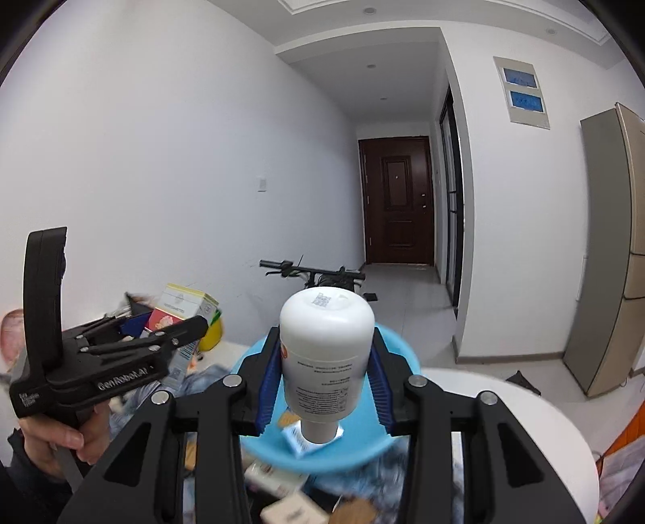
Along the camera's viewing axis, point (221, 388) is 67 mm out.
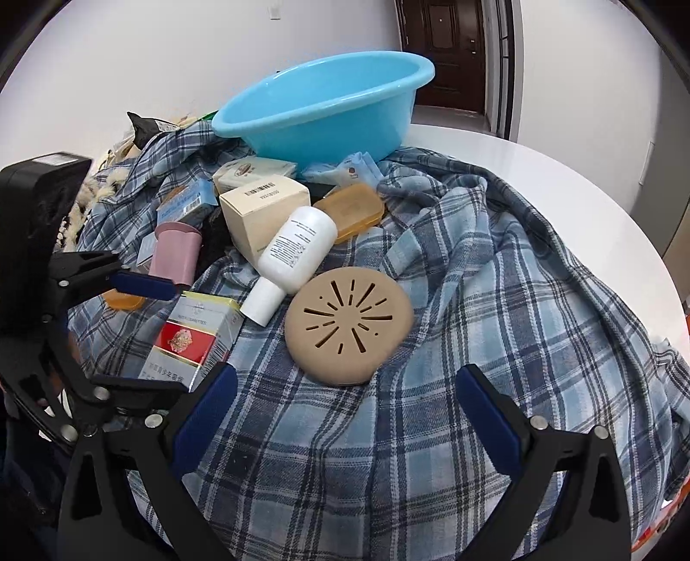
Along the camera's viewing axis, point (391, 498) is 100 mm out.
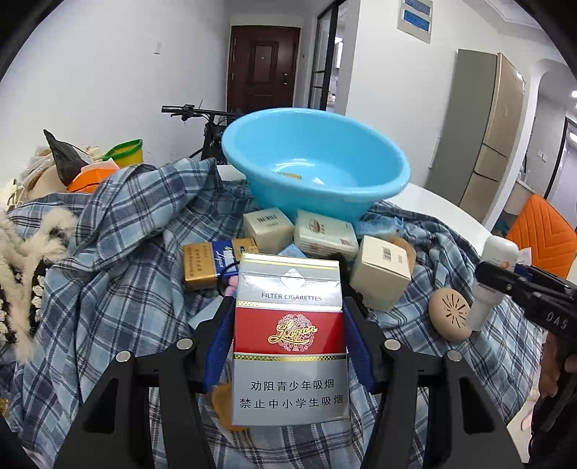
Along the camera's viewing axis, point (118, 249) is 179 mm out.
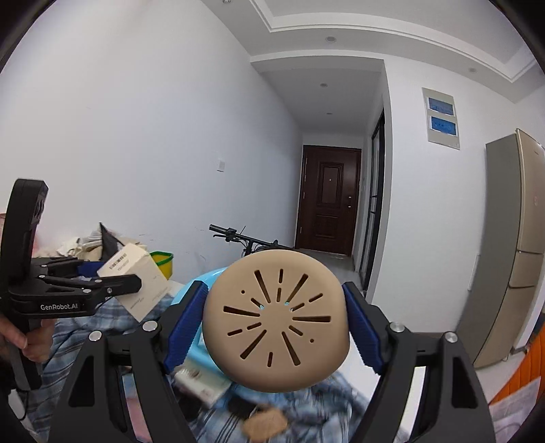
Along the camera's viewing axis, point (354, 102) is 2294 mm out.
